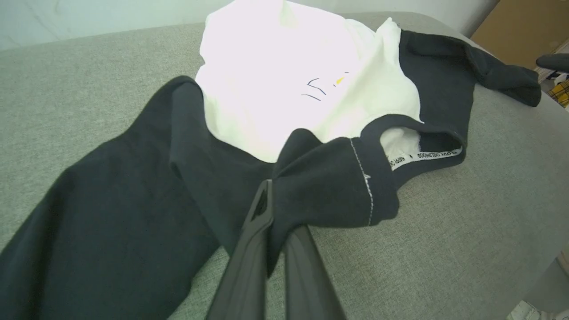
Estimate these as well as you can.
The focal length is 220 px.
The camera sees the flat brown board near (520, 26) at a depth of 66.7 centimeters.
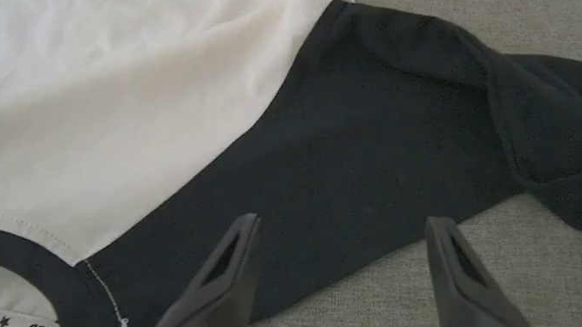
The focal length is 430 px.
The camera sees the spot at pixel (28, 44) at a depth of 29.1 centimeters.
